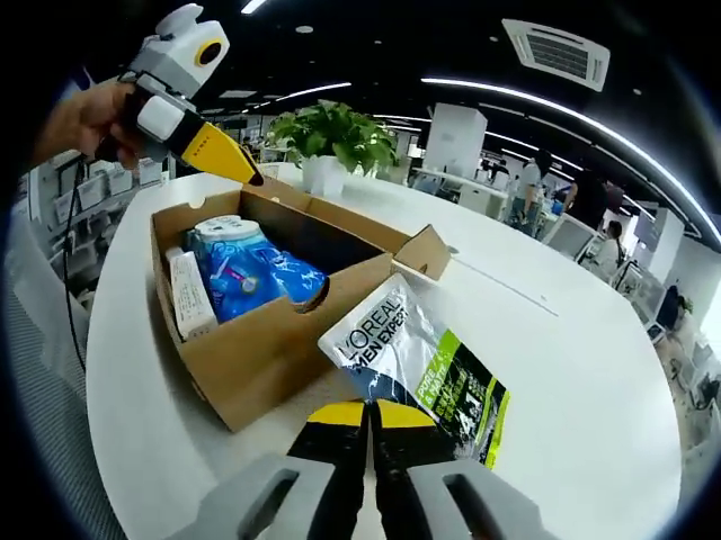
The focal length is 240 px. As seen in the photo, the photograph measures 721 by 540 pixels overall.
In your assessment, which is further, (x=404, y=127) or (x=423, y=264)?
(x=404, y=127)

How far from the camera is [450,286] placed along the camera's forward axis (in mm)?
333

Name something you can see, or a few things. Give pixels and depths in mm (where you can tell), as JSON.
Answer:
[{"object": "potted green plant", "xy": [331, 135], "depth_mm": 550}, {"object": "brown cardboard shoe box", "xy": [269, 349], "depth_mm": 115}, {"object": "blue soft pack", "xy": [254, 277], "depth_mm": 194}, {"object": "round table", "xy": [573, 384]}]

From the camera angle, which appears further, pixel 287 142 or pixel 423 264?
pixel 287 142

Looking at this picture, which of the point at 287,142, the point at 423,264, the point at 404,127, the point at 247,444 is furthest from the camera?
the point at 404,127

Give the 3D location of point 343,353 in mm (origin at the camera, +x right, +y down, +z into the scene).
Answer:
(-15, 34, 120)

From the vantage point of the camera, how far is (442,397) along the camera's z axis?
0.12 meters

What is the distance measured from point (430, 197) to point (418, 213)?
1.206ft

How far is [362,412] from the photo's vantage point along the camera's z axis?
0.09 m

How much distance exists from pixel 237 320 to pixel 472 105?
19.910 ft

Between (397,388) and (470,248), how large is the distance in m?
0.45

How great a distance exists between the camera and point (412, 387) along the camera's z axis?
121 millimetres

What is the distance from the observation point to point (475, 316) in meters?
0.28

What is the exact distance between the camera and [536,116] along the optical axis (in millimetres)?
2995

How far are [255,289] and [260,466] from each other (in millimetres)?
161

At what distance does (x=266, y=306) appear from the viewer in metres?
0.10

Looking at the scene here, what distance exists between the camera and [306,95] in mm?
4490

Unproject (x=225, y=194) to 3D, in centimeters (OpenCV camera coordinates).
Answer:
(-22.1, -14.5, 29.1)
